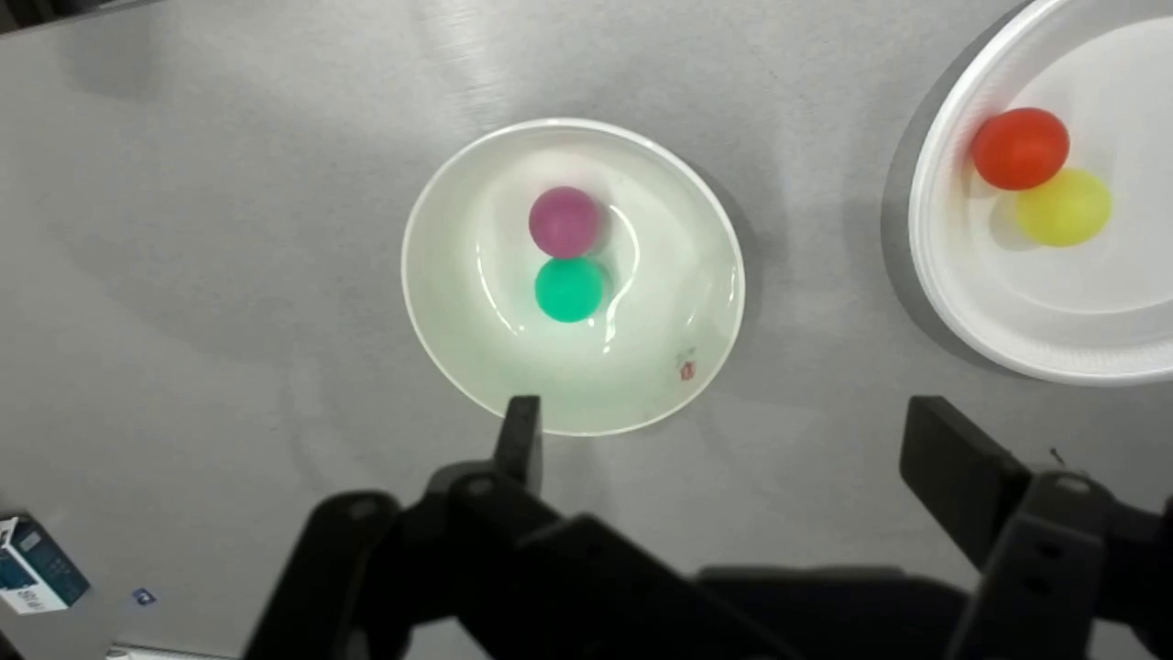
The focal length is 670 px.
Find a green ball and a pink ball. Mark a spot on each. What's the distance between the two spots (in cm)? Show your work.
Green ball: at (568, 285), depth: about 37.2 cm
Pink ball: at (564, 214), depth: about 36.9 cm
Offset across the image: about 3.9 cm
Depth offset = 37.2 - 36.9 = 0.3 cm
Straight-line distance = sqrt(offset across the image^2 + depth offset^2) = sqrt(3.9^2 + 0.3^2) = 3.9 cm
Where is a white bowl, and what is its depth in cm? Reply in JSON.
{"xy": [617, 368], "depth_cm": 40.6}
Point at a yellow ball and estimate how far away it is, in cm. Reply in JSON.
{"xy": [1065, 207], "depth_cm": 33.4}
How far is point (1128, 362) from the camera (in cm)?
38.1
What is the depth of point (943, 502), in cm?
14.1
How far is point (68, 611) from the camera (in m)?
0.660
